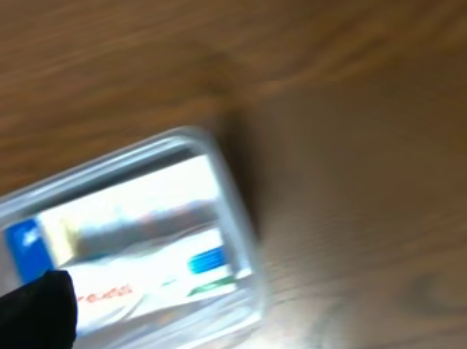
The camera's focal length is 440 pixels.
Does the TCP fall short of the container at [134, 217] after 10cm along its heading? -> yes
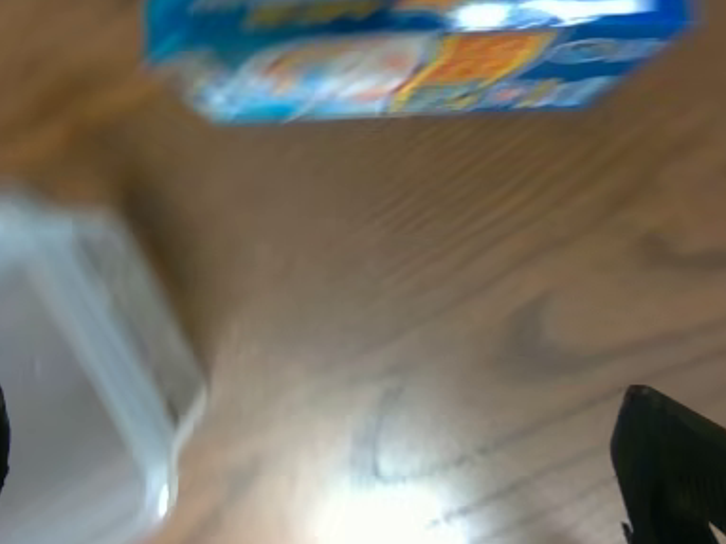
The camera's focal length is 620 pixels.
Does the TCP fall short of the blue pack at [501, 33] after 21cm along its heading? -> no
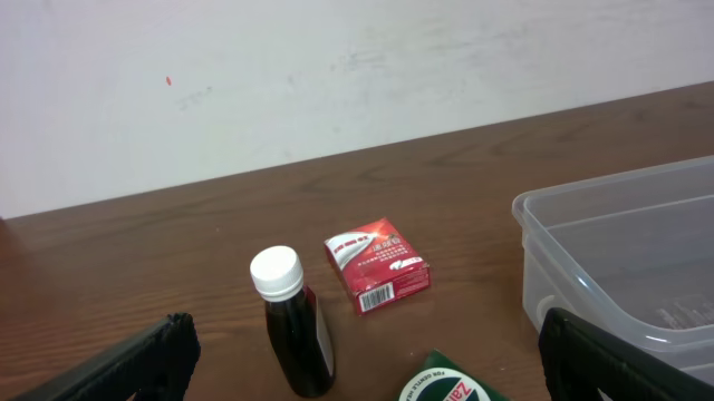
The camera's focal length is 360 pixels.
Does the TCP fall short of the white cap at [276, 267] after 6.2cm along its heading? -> yes
